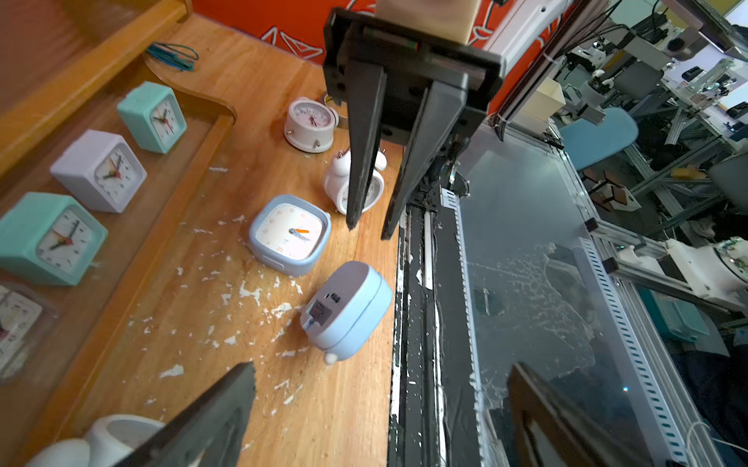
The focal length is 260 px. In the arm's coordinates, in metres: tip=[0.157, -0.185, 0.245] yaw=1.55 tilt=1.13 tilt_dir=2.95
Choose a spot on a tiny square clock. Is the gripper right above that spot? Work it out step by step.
Tiny square clock: pixel (99, 169)
Going straight down, the gripper lands at: (305, 412)
Offset right in the picture: about -0.238 m
Offset up in the picture: about 0.182 m
Picture right, in the arm's axes = (cos(yaw), sin(yaw)) = (cos(1.55), sin(1.55)) = (0.021, 1.000)
Picture up, in the arm's axes = (-sin(yaw), cos(yaw)) = (-1.000, 0.021)
Move = offset right * picture right + offset up * picture up = -0.238 * (0.021, 1.000) + 0.182 * (-1.000, 0.021) = (-0.187, -0.234) m
Goal = tip + move = (0.157, -0.185) + (-0.187, -0.234) = (-0.030, -0.419) m
Distance to move = sqrt((-0.187)^2 + (-0.234)^2) = 0.300 m
Lined up (within 0.02 m)? 0.300 >= 0.02, so no
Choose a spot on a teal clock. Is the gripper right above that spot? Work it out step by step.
Teal clock: pixel (149, 109)
Going straight down, the gripper lands at: (305, 412)
Offset right in the picture: about -0.235 m
Offset up in the picture: about 0.274 m
Picture right, in the arm's axes = (cos(yaw), sin(yaw)) = (cos(1.55), sin(1.55)) = (0.021, 1.000)
Picture up, in the arm's axes = (-sin(yaw), cos(yaw)) = (-1.000, 0.021)
Move = offset right * picture right + offset up * picture up = -0.235 * (0.021, 1.000) + 0.274 * (-1.000, 0.021) = (-0.279, -0.229) m
Goal = tip + move = (0.157, -0.185) + (-0.279, -0.229) = (-0.122, -0.414) m
Distance to move = sqrt((-0.279)^2 + (-0.229)^2) = 0.361 m
Lined up (within 0.02 m)? 0.361 >= 0.02, so no
